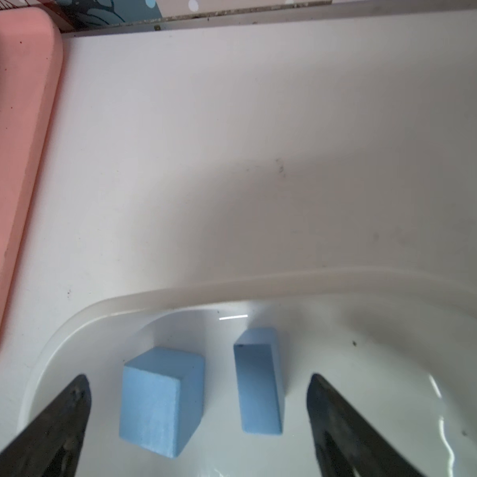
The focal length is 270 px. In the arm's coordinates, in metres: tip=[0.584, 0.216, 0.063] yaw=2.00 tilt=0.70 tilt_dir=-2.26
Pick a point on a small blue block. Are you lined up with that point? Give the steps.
Small blue block: at (162, 378)
Going straight down, the gripper lands at: (230, 356)
Offset right in the picture ≈ -0.023 m
Offset up in the picture ≈ -0.004 m
Picture right, in the arm's axes = (cos(yaw), sin(yaw)) = (cos(2.00), sin(2.00)) = (-0.416, 0.909)
Picture up, in the arm's axes = (-sin(yaw), cos(yaw)) = (-0.909, -0.416)
Move = offset right × picture right + offset up × picture up = -0.023 × (-0.416, 0.909) + (-0.004) × (-0.909, -0.416) = (0.013, -0.019) m
Goal = tip + move = (0.584, 0.216) + (0.013, -0.019) = (0.597, 0.197) m
Distance to move = √(0.013² + (-0.019)²) = 0.023 m
Lined up (within 0.02 m)? 0.023 ≥ 0.02, so no
